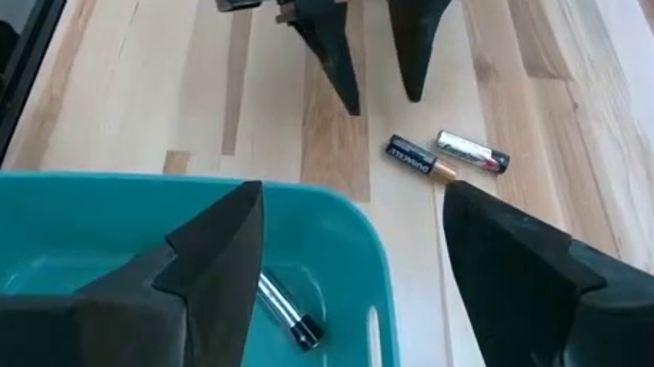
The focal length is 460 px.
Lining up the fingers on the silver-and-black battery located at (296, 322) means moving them 18 millimeters left and 129 millimeters down.
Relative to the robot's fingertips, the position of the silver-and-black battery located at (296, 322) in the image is lower.
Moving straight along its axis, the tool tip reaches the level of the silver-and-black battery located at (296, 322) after 96 millimeters.
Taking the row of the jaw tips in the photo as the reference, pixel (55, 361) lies below it.
